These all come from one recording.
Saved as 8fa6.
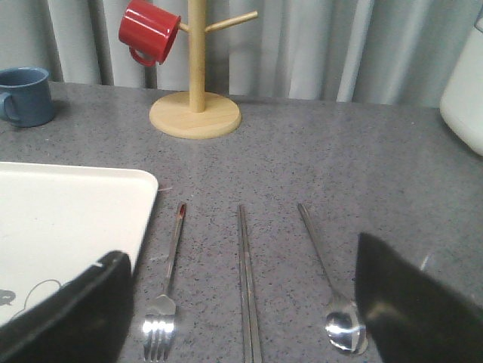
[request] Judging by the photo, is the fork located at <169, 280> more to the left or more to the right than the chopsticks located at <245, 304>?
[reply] Left
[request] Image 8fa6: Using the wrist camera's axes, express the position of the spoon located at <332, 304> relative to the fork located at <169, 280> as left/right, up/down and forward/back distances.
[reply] 15.1 centimetres right, 1.8 centimetres down and 0.9 centimetres back
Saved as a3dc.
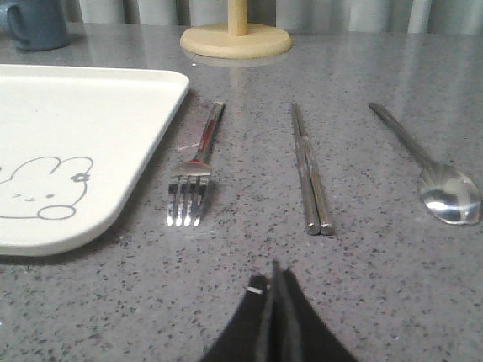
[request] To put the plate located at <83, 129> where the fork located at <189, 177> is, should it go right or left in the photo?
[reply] Right
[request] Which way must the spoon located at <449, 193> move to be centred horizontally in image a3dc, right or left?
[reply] Left
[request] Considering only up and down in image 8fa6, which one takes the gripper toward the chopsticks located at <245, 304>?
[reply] Down
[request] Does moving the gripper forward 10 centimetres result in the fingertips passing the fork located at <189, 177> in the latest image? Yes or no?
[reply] No
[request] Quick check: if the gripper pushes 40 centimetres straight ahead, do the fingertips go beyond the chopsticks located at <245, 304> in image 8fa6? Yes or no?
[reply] Yes
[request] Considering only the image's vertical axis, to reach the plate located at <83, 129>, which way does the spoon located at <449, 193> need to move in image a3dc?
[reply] Up
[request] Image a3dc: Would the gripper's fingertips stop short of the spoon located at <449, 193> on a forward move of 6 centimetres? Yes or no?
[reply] Yes
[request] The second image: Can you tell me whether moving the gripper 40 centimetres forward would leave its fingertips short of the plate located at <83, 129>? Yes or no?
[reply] No
